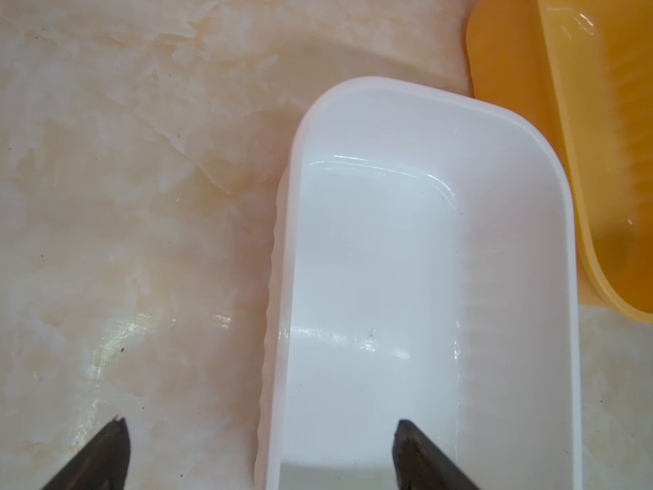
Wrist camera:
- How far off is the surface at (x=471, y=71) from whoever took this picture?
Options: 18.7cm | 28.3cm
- 28.3cm
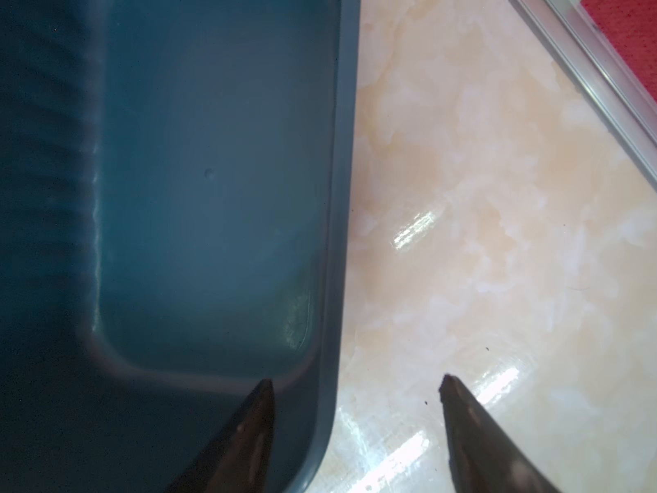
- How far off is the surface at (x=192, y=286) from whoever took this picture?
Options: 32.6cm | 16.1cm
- 16.1cm
